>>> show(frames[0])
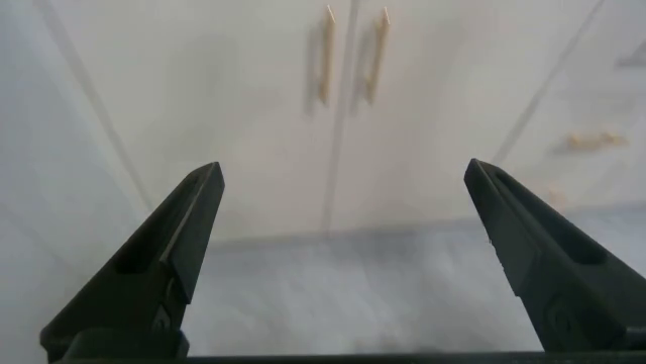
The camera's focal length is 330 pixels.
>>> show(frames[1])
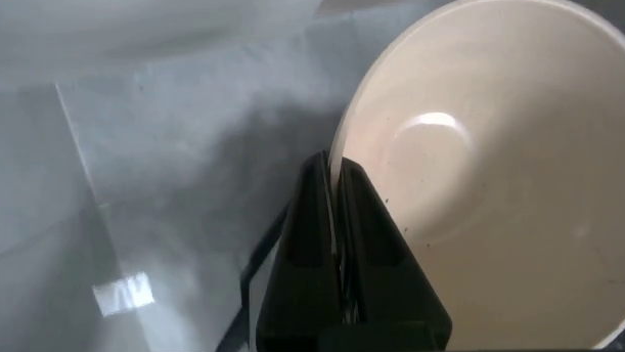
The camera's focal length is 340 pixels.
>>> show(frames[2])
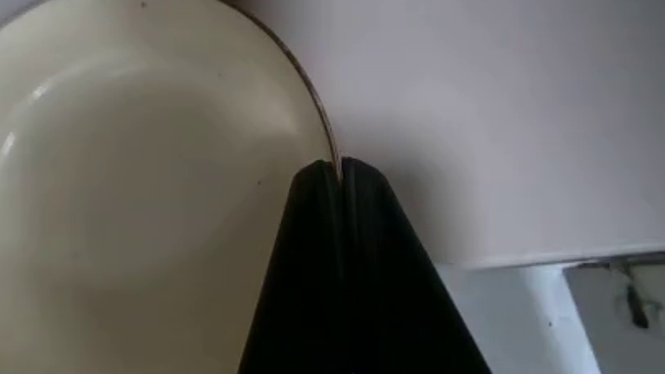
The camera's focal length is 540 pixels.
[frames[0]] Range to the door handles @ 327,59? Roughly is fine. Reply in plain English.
Depth: 51 cm.
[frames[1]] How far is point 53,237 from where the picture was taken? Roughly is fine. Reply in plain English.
Its depth is about 51 cm.
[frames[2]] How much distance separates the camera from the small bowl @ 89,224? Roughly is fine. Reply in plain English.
18 cm from the camera.
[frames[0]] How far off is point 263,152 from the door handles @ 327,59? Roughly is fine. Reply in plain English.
Approximately 23 cm.
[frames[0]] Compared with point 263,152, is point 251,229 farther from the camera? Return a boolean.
True
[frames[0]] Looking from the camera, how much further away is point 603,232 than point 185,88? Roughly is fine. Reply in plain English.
Estimated 63 cm.
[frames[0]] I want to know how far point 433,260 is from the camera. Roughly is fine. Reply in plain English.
Somewhere near 102 cm.
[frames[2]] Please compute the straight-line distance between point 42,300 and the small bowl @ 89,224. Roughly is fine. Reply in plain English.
Somewhere around 3 cm.
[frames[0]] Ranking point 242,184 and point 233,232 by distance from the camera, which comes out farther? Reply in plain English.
Point 233,232 is further away.
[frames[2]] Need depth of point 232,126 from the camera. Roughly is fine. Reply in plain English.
Roughly 17 cm.
